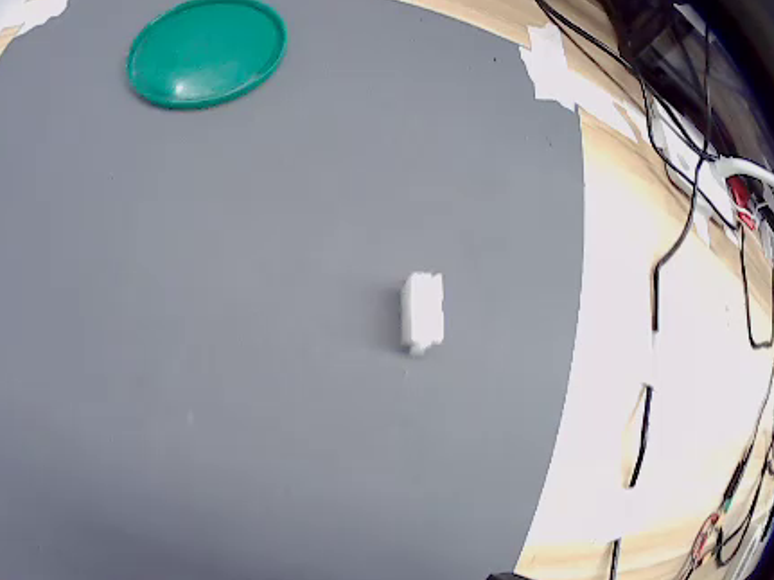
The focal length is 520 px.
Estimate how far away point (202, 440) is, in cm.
20.1
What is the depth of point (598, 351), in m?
0.22
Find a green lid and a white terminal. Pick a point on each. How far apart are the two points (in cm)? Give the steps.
Green lid: pixel (207, 51), depth ≈ 21.6 cm
White terminal: pixel (422, 315), depth ≈ 19.0 cm
Gap in the image plane ≈ 16.8 cm
Depth gap = 21.6 - 19.0 = 2.6 cm
Total distance = √(gap in the image plane² + depth gap²) = √(16.8² + 2.6²) = 17.0 cm
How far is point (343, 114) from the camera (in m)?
0.22
